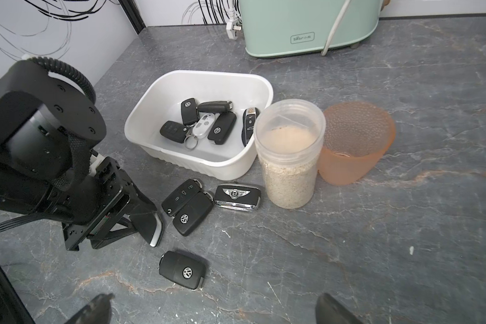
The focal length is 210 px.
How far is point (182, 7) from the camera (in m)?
0.63
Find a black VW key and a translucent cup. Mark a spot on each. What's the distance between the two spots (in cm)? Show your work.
Black VW key: at (191, 215), depth ≈ 31.1 cm
Translucent cup: at (289, 129), depth ≈ 20.0 cm
Gap in the image plane ≈ 14.1 cm
Depth gap = 31.1 - 20.0 = 11.1 cm
Total distance = √(gap in the image plane² + depth gap²) = √(14.1² + 11.1²) = 17.9 cm
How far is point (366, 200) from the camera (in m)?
0.26
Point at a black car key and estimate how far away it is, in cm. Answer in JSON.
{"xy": [183, 270], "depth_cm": 27.5}
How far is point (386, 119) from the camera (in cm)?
21.8
